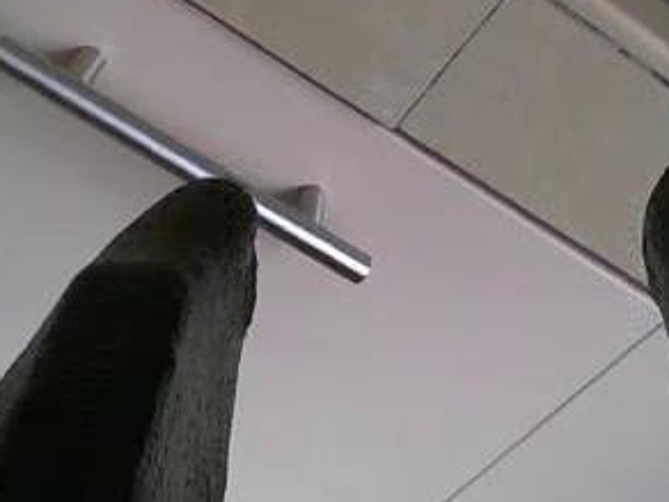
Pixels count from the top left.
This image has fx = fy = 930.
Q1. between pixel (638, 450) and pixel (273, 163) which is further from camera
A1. pixel (638, 450)

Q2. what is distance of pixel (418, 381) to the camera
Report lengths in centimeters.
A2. about 39.7 cm

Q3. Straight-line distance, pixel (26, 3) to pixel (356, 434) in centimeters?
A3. about 22.8 cm

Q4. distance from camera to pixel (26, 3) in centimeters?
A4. about 30.5 cm

